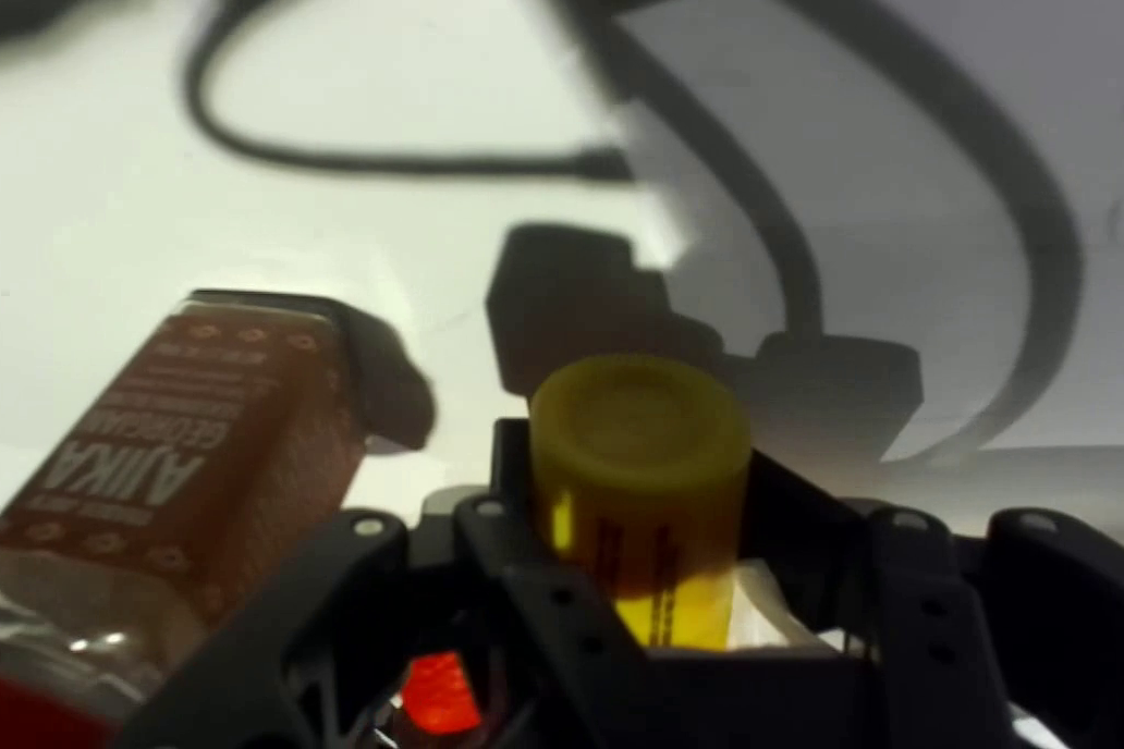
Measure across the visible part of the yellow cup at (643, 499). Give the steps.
Physical size ≈ 3.5 cm
Opposite edges: (537, 494), (742, 505)
Size in pixels = sqrt((742 - 537)^2 + (505 - 494)^2) = 205 px
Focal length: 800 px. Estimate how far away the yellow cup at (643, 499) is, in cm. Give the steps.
Distance from the camera = focal length * physical size / size in pixels = 800 * 3.5 / 205 = 13.7 cm
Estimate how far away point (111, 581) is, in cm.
12.9
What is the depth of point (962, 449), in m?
0.163
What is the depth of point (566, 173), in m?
0.142
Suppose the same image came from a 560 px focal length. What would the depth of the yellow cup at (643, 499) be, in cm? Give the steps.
Distance from the camera = focal length * physical size / size in pixels = 560 * 3.5 / 205 = 9.6 cm
